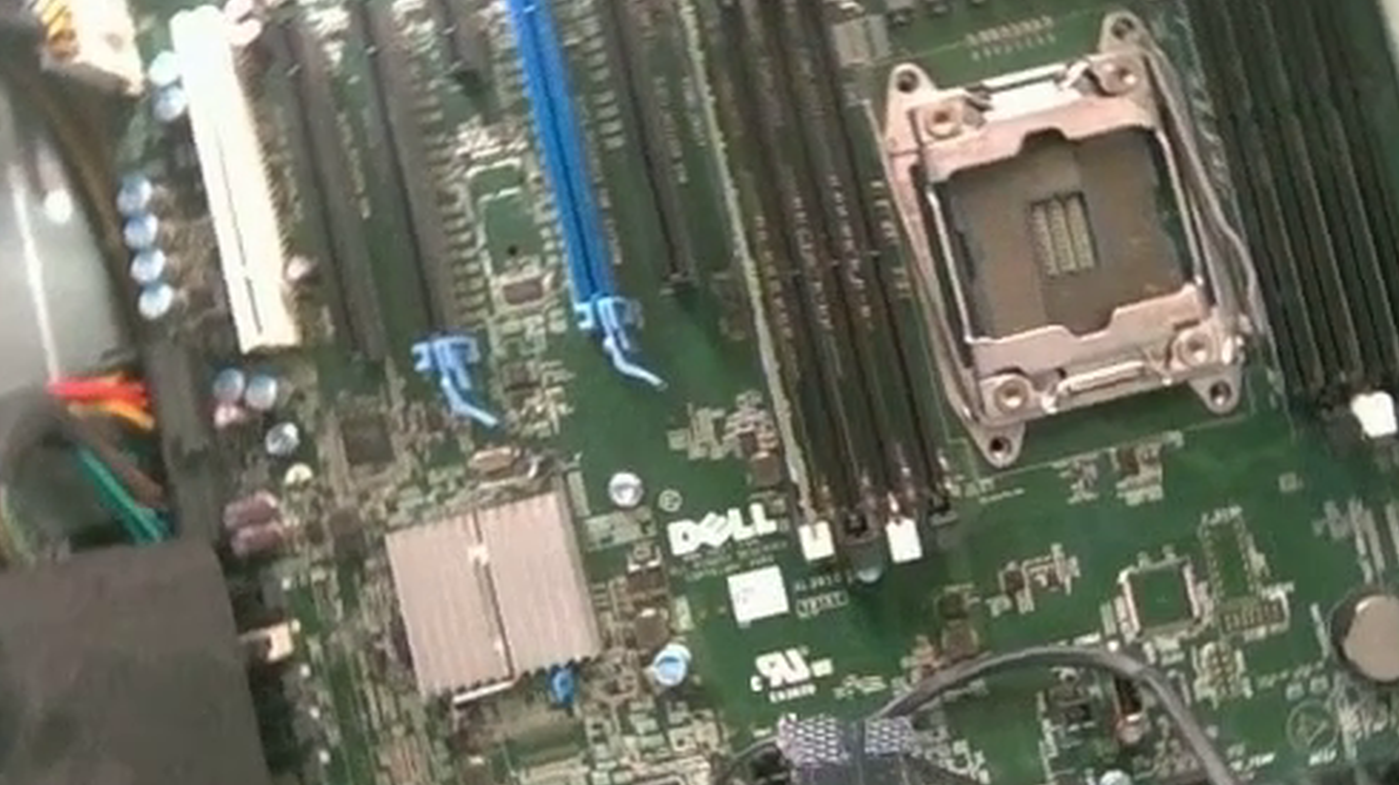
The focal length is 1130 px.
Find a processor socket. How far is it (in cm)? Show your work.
Position in the image: (1072, 238)
Edges: (1031, 74), (1111, 398)
Apparent size = √((1111 − 1031)² + (398 − 74)²) = 334 px
Physical size ≈ 8.3 cm
Depth = focal length × physical size ÷ apparent size = 1130 × 8.3 ÷ 334 = 28.1 cm
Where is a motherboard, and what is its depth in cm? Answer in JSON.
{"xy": [780, 224], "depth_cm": 28.1}
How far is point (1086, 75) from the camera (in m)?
0.281
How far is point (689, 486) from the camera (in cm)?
28.2
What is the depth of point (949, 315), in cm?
28.0
